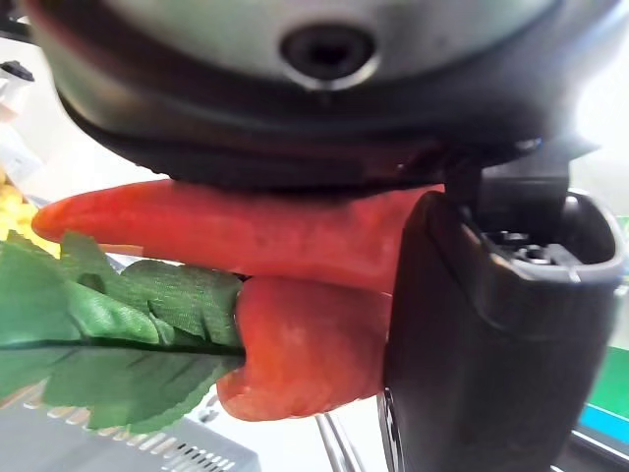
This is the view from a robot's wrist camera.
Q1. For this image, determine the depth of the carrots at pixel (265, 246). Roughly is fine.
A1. 8 centimetres

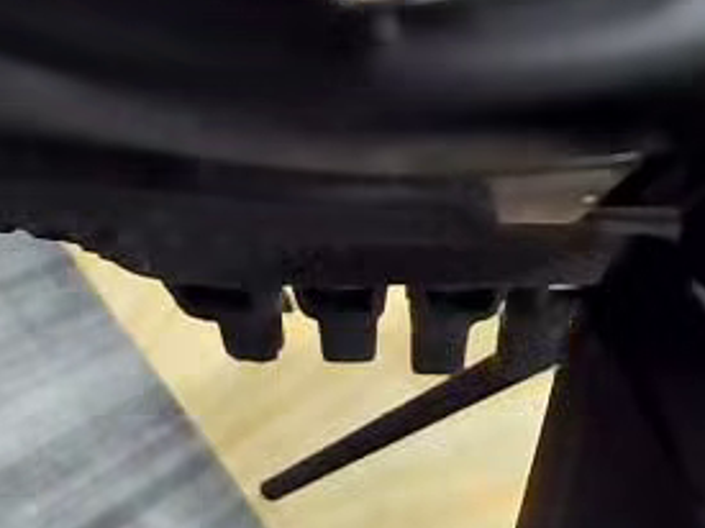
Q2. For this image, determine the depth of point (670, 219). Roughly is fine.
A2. 6 centimetres

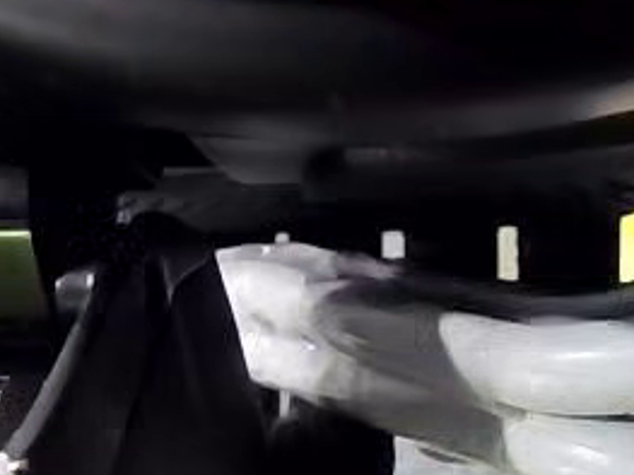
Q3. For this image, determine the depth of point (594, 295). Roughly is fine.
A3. 7 centimetres

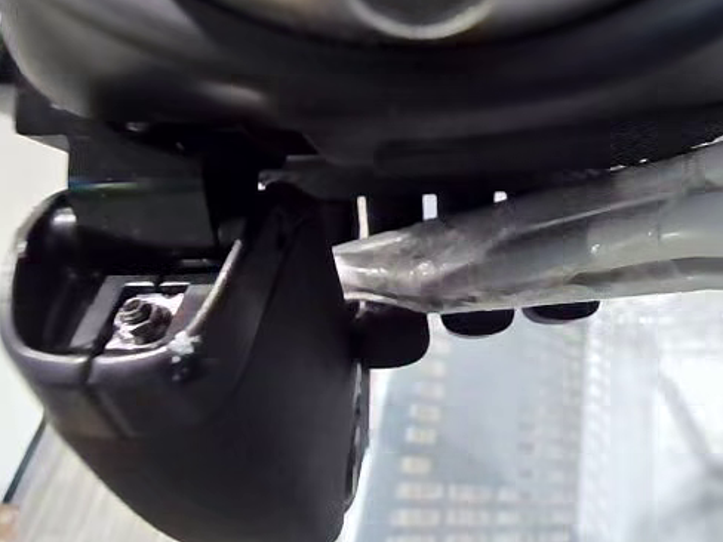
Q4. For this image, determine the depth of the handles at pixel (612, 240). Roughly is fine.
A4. 7 centimetres

